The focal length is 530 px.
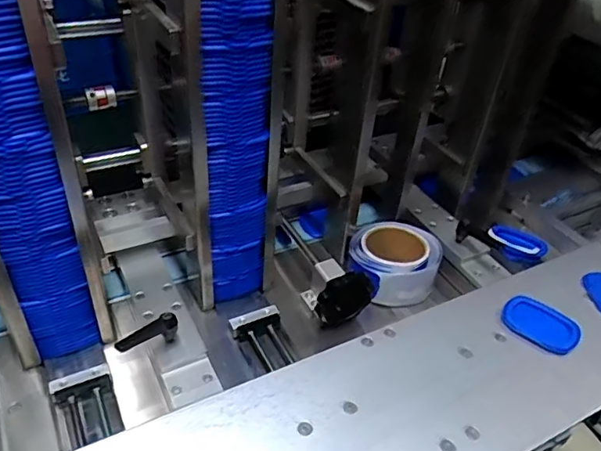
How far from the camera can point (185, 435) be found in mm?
476

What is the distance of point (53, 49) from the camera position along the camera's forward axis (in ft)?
1.317

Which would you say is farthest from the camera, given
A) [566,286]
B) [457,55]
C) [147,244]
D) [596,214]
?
[596,214]

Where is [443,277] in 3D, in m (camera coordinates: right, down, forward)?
(0.197, 0.072, 0.731)

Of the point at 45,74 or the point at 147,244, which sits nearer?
the point at 45,74

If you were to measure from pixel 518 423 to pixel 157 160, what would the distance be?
48.9 cm

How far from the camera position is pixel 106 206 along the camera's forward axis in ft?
2.220

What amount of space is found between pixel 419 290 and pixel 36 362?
451 millimetres

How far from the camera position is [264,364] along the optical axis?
1.940 ft

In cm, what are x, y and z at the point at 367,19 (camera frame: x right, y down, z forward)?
(6.7, -20.5, 52.9)

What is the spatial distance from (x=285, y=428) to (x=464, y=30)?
60.4 centimetres

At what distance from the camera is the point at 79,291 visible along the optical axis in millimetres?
543

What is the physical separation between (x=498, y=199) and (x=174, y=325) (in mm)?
566

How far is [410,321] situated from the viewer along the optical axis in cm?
59.3

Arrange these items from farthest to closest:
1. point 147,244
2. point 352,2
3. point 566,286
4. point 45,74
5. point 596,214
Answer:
point 596,214
point 566,286
point 147,244
point 352,2
point 45,74

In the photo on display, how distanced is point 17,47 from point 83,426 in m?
0.355

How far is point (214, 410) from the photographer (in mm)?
497

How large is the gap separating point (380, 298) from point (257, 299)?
15.5 cm

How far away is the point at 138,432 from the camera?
483mm

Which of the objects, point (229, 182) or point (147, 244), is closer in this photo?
point (229, 182)

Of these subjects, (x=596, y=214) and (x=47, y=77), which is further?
(x=596, y=214)

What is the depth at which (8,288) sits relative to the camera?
49.9 cm

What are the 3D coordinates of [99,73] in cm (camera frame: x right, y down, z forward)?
(-22.0, -16.7, 58.1)
